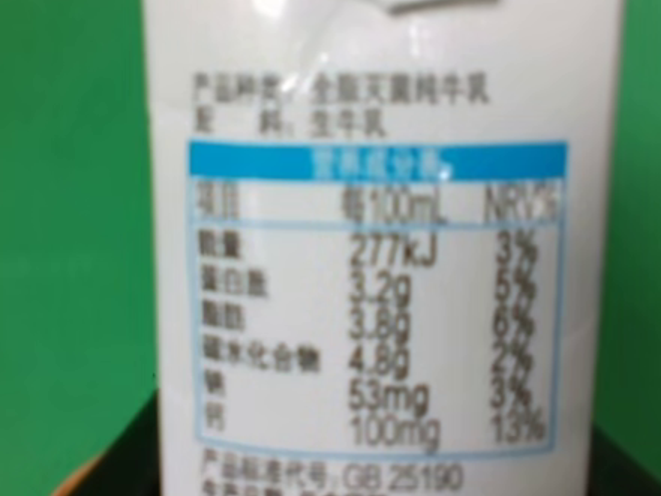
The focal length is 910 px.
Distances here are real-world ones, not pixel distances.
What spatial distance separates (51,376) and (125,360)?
31mm

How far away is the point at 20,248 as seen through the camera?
41.1cm

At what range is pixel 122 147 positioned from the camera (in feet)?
1.416

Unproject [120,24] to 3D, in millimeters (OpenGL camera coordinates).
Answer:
(-108, 115, -465)

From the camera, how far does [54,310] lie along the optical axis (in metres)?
0.397

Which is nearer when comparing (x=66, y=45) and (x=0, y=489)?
(x=0, y=489)

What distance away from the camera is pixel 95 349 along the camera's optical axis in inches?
15.29

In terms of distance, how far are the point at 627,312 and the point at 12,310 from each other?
0.855 feet

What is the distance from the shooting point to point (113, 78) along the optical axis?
1.476 feet

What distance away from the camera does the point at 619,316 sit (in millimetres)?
379

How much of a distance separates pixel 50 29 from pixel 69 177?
9.2cm

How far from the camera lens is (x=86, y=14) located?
469 mm

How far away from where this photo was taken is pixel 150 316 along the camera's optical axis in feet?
1.289

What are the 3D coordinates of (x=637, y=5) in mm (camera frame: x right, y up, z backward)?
(141, 112, -425)

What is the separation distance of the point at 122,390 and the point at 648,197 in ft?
0.782

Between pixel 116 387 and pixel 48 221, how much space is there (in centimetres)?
8.9

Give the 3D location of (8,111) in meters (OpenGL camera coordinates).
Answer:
(-0.159, 0.067, -0.445)

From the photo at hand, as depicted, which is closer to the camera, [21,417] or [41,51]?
[21,417]

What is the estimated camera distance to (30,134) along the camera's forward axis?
0.438 m

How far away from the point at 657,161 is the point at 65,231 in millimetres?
265
